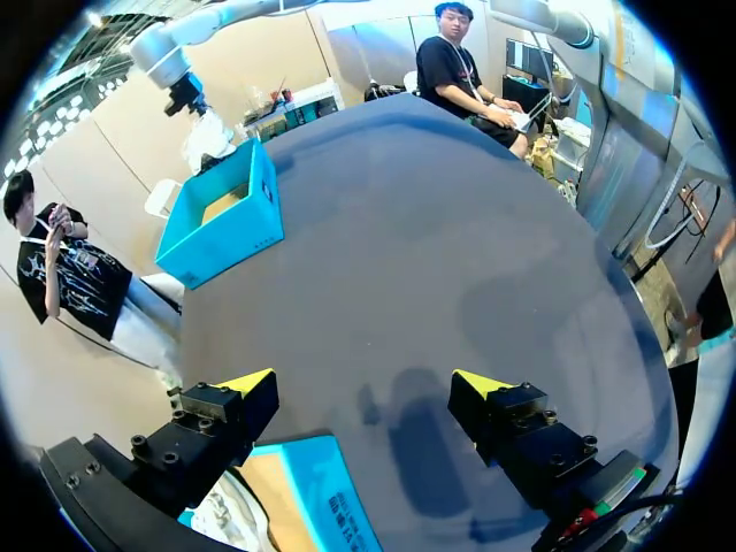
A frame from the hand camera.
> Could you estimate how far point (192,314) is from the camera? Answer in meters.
Somewhere near 0.481 m.
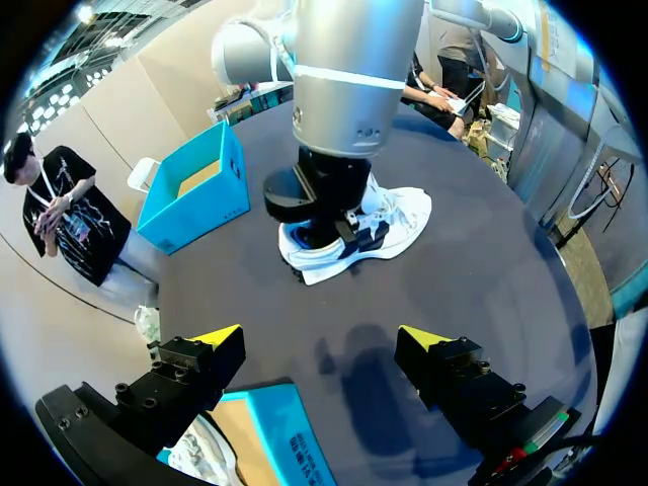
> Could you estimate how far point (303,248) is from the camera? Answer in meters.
Somewhere near 0.319 m.
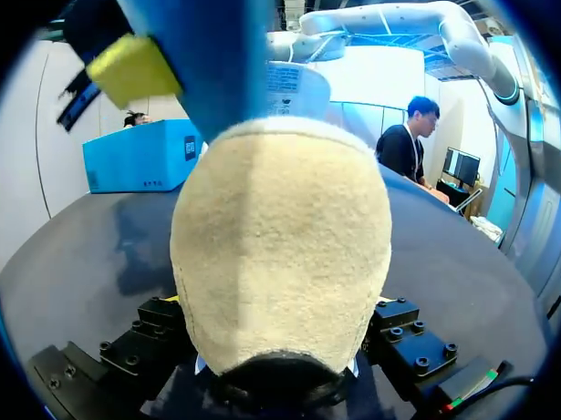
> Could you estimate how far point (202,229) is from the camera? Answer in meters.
Somewhere near 0.046 m.
